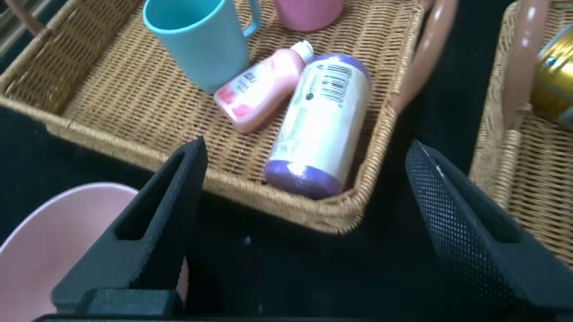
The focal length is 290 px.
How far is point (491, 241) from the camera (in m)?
0.079
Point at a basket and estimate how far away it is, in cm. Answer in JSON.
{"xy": [106, 116], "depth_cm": 34.2}
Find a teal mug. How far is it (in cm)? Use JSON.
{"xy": [193, 36], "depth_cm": 23.6}
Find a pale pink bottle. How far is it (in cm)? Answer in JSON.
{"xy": [264, 80], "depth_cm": 27.8}
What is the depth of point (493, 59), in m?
0.286
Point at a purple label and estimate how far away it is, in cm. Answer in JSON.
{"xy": [323, 121], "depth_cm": 22.2}
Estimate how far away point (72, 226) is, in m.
0.246
